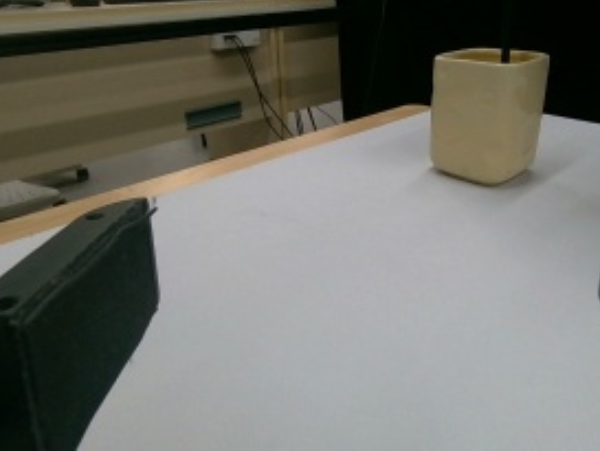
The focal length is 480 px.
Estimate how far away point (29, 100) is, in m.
1.248
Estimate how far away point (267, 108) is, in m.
1.728
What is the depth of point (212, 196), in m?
0.432
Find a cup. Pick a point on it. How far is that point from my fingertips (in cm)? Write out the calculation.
Where the fingertips would meet: pixel (366, 218), depth ≈ 11.4 cm
Cup: pixel (489, 93), depth ≈ 39.6 cm
Ahead = object depth - fingertip depth = 39.6 - 11.4 = 28.2 cm
Right of the fingertips ≈ 12.6 cm
Down from the fingertips ≈ -8.5 cm
Straight-line distance = √(ahead² + right² + down²) = √(28.2² + 12.6² + (-8.5)²) = 32.0 cm
